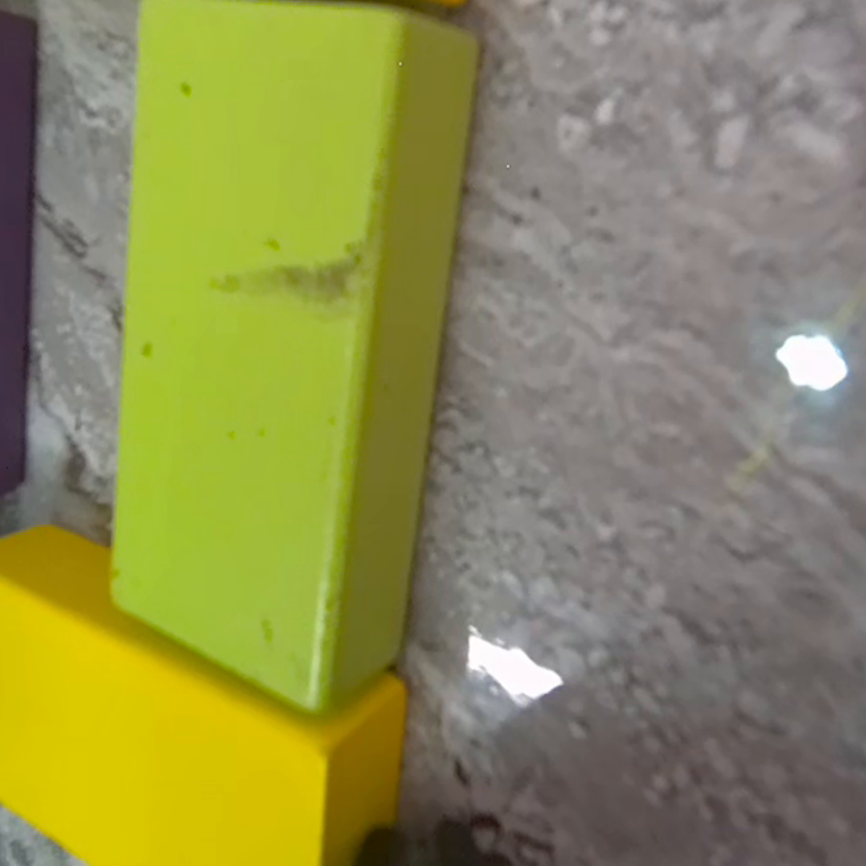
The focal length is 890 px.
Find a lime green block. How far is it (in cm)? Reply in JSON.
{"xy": [305, 107], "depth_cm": 7.6}
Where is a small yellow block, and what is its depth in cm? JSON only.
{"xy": [216, 797], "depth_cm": 9.3}
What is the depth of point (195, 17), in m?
0.082
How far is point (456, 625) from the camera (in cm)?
9.3
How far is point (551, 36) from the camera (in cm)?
8.0
